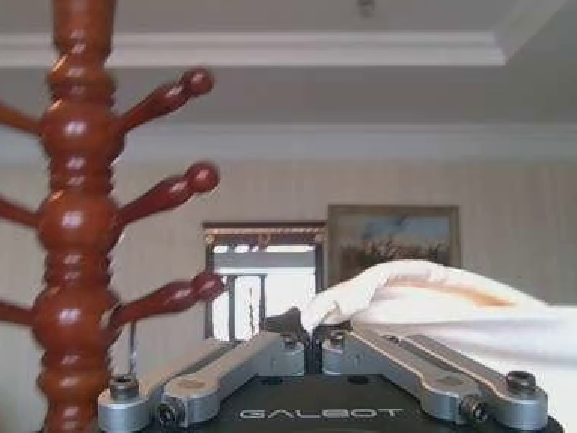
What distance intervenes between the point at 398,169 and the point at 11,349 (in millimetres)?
2592

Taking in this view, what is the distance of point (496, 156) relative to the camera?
3.861 metres

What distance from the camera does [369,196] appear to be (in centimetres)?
377.0

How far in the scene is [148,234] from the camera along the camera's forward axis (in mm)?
3586

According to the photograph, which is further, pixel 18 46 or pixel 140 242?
pixel 140 242

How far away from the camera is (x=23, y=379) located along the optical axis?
3442 millimetres

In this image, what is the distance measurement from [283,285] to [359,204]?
0.694 m

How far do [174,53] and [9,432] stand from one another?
2343 mm

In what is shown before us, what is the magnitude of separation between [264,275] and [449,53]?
1.691 m

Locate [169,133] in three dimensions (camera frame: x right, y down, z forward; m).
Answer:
(-0.750, -0.523, 3.699)

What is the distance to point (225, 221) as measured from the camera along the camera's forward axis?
12.064ft

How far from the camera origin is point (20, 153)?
3.666m

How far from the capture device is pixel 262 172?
3768mm

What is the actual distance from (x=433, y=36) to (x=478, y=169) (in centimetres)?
122.7

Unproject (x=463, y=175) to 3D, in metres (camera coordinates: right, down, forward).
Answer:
(1.119, -0.264, 3.838)

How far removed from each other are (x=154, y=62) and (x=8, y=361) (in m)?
1.969

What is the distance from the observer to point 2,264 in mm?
3449

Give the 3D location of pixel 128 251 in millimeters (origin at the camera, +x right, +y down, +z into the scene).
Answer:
(-960, 206, 3556)

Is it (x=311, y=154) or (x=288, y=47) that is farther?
(x=311, y=154)

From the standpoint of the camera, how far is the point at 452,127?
3.834 metres
